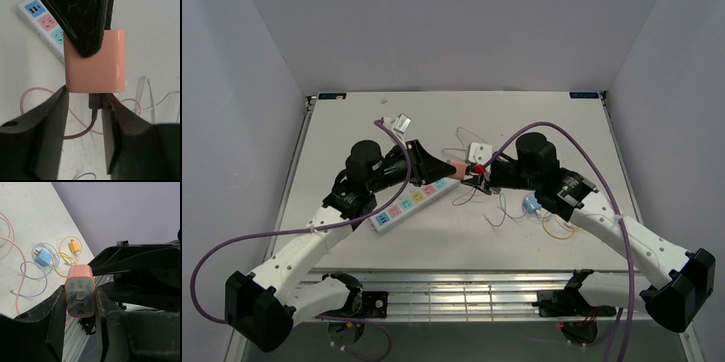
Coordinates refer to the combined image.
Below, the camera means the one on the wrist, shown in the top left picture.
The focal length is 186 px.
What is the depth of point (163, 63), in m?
0.54
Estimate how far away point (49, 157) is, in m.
0.08
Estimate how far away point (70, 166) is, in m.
0.37
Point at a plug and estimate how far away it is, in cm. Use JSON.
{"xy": [95, 60], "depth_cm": 12.0}
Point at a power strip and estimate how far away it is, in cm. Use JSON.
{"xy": [43, 20], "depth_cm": 41.1}
